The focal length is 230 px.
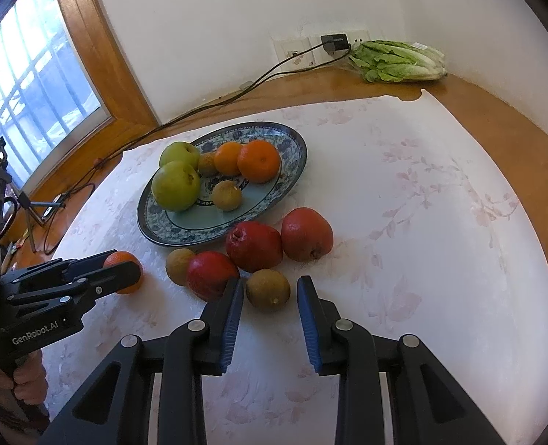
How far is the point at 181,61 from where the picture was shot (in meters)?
0.382

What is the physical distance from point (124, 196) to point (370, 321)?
1.045 feet

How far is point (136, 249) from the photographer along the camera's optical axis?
0.188 metres

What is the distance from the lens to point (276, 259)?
127 millimetres

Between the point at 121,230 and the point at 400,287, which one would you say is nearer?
the point at 400,287

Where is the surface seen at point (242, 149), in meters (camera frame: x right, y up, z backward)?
(-0.025, 0.060, -0.178)

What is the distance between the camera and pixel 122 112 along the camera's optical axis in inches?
15.79

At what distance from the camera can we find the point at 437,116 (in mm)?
197

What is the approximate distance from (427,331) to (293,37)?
584 millimetres

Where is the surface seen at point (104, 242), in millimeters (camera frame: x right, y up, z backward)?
(-200, -22, -212)

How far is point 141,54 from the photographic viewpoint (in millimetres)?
334

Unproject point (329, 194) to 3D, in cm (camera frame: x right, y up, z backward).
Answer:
(4.2, 2.1, -16.7)

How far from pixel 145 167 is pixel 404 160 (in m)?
0.342

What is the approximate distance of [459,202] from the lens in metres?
0.124

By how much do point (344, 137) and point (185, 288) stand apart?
7.91 inches

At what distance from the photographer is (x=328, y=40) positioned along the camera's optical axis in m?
0.379

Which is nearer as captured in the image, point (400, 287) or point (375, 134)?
point (400, 287)

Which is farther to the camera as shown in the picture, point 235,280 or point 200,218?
point 200,218

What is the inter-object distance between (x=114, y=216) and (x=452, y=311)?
13.60 inches

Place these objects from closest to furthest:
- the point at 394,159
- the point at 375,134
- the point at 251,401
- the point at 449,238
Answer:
the point at 251,401, the point at 449,238, the point at 394,159, the point at 375,134

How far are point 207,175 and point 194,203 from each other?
1.28 inches

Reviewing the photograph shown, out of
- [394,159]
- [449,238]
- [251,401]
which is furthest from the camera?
[394,159]

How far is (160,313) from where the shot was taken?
138 mm
